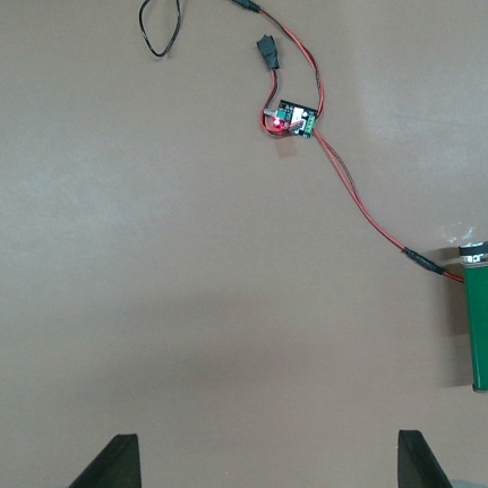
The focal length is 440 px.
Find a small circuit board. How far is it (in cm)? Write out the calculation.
Pixel: (299, 118)
Opposite edges: (275, 112), (314, 125)
Size in the image = √((314 - 275)² + (125 - 112)²) = 41 px
Physical size ≈ 5.1 cm
Depth = focal length · physical size / size in the image = 440 · 5.1 / 41 = 54.7 cm
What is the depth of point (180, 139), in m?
0.567
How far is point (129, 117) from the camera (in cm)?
56.7
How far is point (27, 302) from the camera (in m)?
0.618
